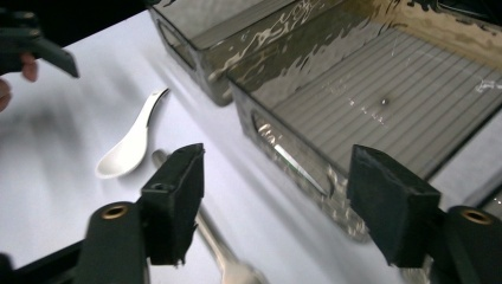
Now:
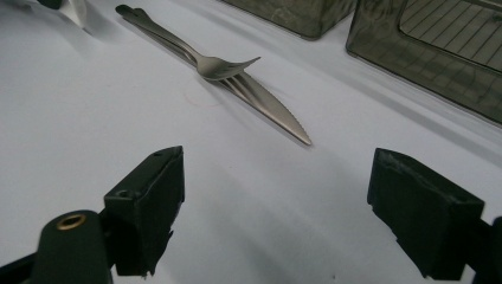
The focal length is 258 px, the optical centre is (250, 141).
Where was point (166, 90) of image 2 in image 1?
out of view
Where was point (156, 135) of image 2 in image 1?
out of view
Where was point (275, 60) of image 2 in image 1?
[310, 273]
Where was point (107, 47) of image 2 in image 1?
hidden
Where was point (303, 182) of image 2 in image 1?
out of view
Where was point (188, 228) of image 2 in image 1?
out of view
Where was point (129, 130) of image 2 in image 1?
out of view
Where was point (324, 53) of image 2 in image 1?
[372, 272]
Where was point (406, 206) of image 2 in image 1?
on the gripper
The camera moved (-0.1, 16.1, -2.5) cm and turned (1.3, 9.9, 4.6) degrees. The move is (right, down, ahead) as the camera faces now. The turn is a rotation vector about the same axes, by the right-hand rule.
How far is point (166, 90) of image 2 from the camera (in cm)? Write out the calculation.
Match in image 1: out of view, so can't triangulate
Depth ≈ 19.6 cm
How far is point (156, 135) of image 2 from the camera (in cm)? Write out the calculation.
Match in image 1: out of view, so can't triangulate
Depth ≈ 17.1 cm
